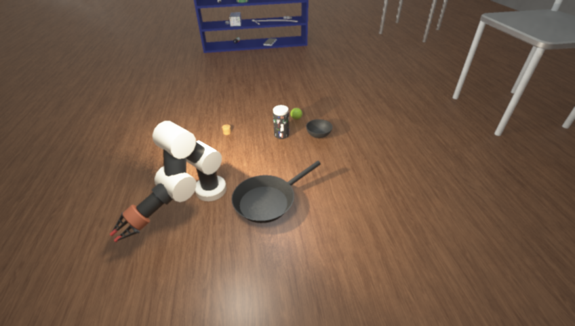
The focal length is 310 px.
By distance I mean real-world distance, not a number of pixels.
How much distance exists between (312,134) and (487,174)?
781 mm

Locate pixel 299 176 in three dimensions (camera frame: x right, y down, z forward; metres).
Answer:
(0.048, 0.056, 1.265)

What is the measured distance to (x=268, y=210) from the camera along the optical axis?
47.03 inches

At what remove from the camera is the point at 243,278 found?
3.233ft

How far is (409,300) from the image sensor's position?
922mm

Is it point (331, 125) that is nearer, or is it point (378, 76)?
point (331, 125)

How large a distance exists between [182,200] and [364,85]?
1.404 meters

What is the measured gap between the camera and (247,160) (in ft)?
4.695

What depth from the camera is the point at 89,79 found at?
6.944ft

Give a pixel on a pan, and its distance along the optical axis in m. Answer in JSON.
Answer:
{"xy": [266, 196], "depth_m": 1.250}

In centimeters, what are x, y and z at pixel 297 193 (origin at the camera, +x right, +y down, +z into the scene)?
(4.0, 12.5, 126.4)

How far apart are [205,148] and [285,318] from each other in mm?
628

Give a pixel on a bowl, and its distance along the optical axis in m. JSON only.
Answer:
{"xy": [319, 128], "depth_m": 1.603}

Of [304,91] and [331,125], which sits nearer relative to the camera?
[331,125]

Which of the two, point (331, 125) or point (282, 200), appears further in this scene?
point (331, 125)

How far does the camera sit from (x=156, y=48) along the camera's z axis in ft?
8.368

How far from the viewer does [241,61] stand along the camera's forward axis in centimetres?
231.7

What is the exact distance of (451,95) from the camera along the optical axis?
187.1cm

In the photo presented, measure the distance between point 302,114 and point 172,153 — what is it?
2.792 feet

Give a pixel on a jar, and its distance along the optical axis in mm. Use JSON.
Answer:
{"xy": [281, 122], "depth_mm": 1485}
